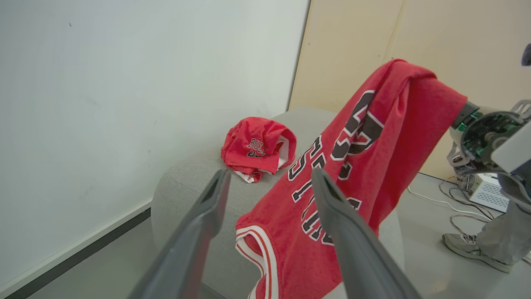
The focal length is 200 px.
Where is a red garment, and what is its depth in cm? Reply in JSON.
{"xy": [260, 141], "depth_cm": 44.2}
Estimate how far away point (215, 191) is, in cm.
9.0
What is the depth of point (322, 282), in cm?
23.1
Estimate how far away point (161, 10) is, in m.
0.525
